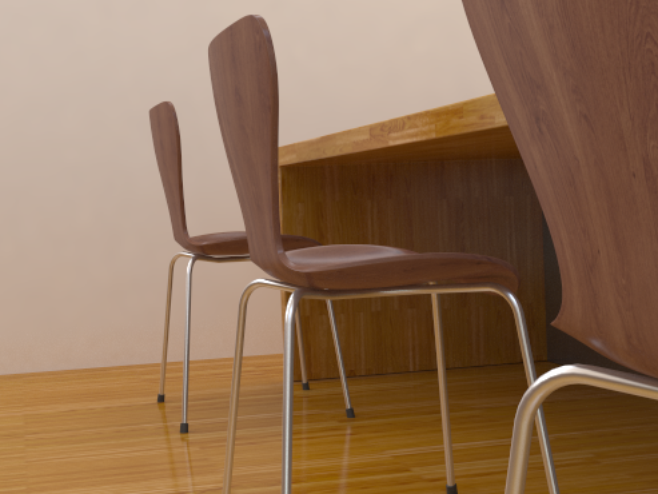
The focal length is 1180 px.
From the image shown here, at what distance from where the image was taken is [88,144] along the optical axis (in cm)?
348

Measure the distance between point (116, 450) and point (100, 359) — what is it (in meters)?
1.24

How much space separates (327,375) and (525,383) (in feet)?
1.71

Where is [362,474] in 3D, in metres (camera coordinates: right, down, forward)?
(0.06, 0.39, 2.01)

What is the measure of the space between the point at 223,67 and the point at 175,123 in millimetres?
944

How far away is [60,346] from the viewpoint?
11.4 ft

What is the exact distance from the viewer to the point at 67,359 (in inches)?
137

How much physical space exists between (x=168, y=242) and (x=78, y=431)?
1123mm

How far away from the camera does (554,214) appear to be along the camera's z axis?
2.25 ft

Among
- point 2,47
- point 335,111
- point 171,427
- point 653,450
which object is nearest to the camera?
point 653,450

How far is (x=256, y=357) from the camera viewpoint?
3587 millimetres

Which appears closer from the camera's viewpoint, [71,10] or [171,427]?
[171,427]

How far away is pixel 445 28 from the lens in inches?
148

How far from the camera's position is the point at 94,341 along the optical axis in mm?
3500

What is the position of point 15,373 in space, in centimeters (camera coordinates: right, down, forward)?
(-92, 37, 344)

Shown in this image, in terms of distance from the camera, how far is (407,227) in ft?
10.3

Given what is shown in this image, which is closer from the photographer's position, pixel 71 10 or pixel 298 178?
pixel 298 178

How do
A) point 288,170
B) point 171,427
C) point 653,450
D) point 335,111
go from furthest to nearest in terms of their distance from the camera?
point 335,111 → point 288,170 → point 171,427 → point 653,450

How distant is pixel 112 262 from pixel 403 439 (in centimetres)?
149

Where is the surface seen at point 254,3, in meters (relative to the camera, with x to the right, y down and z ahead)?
(-0.23, -0.74, 3.59)

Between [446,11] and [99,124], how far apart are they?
1148mm

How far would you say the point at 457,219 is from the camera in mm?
3163

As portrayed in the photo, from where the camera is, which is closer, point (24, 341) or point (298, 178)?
point (298, 178)
